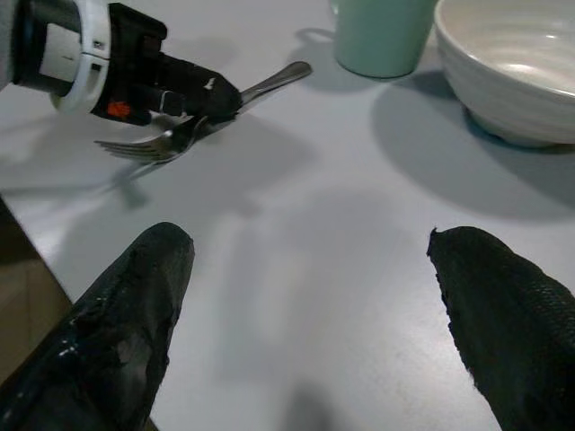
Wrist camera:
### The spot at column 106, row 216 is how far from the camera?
It's roughly 222mm from the lens.

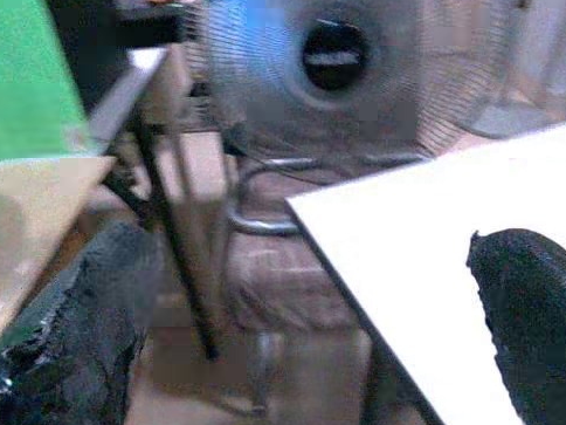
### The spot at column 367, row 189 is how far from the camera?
It's roughly 378mm from the lens.

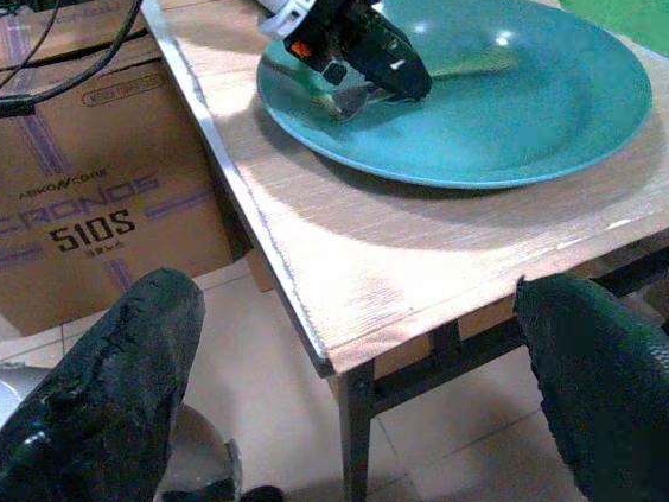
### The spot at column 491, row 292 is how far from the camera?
It's roughly 222mm from the lens.

